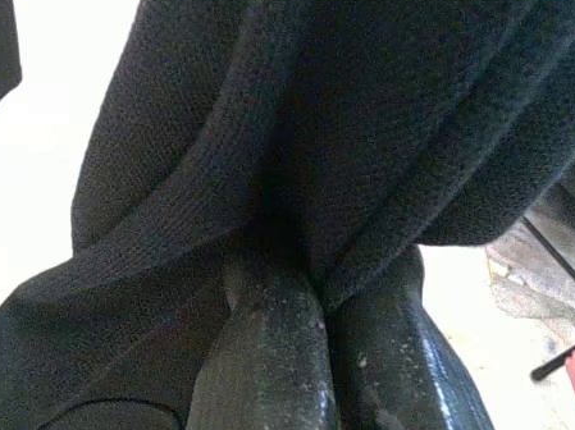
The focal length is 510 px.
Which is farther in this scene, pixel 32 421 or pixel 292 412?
pixel 32 421

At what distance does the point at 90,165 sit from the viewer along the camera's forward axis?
84mm

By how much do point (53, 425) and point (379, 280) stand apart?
10.1cm

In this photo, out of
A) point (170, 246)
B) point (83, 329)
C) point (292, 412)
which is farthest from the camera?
point (83, 329)

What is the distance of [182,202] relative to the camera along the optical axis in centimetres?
7.8

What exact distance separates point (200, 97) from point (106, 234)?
0.03 meters

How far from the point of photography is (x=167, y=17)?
2.63 inches

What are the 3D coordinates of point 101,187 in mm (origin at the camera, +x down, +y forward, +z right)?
(-4, 84, -31)

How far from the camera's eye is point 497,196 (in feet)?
0.22

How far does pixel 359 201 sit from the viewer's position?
0.07 m

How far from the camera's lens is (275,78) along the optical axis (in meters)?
0.06

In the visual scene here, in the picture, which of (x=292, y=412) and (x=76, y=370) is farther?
(x=76, y=370)

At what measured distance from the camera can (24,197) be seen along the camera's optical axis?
76.7 cm

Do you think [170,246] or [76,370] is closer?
[170,246]

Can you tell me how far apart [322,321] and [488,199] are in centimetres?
2.7

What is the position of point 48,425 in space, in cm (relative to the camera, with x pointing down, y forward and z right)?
(5.3, 12.4, -6.0)

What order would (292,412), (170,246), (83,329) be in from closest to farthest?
1. (292,412)
2. (170,246)
3. (83,329)

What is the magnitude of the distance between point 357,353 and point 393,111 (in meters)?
0.03

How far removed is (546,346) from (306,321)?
1201 mm

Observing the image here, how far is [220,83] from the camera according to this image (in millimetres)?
68

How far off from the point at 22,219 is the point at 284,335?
79.6 centimetres

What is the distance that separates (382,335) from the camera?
0.06 metres

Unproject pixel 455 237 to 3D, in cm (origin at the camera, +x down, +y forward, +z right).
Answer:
(0.3, 7.1, 2.3)
